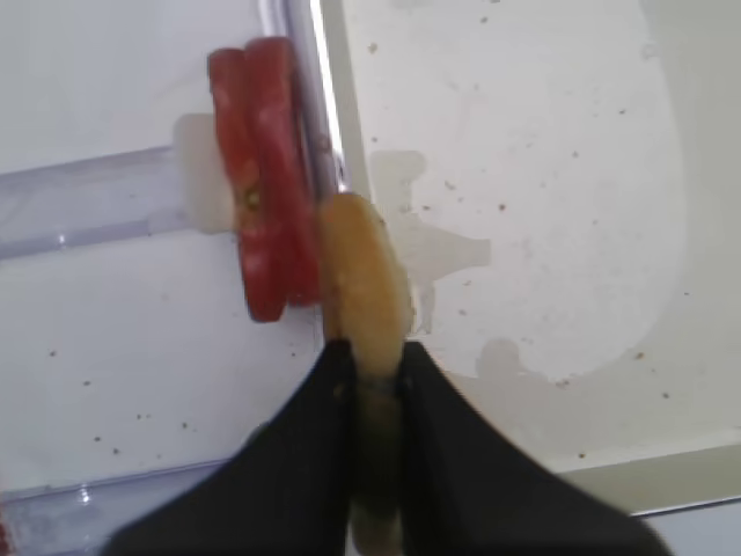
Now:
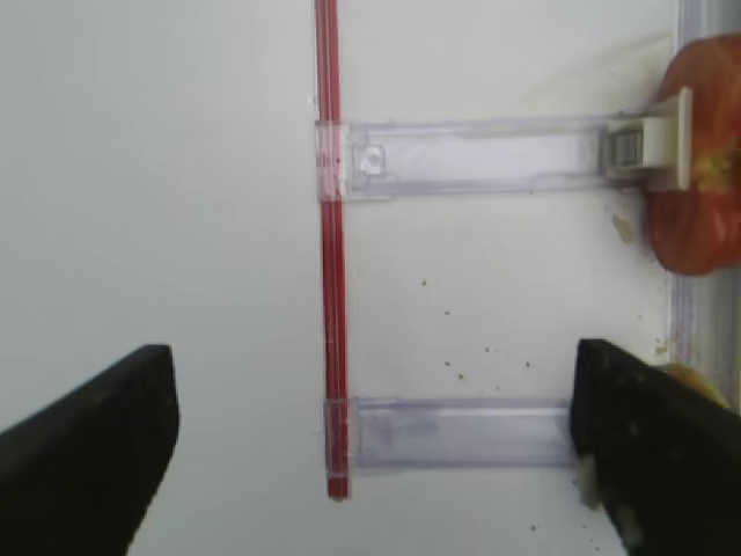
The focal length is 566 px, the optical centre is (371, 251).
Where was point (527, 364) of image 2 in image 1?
[184, 424]
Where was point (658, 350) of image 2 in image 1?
hidden
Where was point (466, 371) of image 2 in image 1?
[120, 444]
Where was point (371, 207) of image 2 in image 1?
out of view
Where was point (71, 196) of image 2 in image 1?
out of view
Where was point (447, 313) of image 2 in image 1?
[86, 383]
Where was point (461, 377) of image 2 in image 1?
[116, 451]
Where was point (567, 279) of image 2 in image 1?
[209, 326]
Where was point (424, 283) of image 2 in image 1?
[52, 353]
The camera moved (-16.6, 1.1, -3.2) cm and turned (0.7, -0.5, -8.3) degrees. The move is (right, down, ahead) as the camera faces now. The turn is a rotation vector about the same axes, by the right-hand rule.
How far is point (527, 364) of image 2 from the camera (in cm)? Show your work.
Match in image 1: (184, 424)
Lens distortion: small
Corrected for the turn = (184, 424) rotated by (-0.7, 0.5, 8.3) degrees = (165, 403)
Shift in x = 165 − 527 = -362 px
Pixels from centre = 165 − 371 = -206 px
Depth = (focal length × move right − pixels from centre × move ahead) / shift = (566 × (-16.6) − (-206) × (-3.2)) / (-362) = (-9395.6 − 659.2) / (-362) = -10054.8 / (-362) = 27.8 cm
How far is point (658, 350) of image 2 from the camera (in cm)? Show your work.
Match in image 1: hidden, so can't triangulate
Depth by eye ≈ 27.6 cm
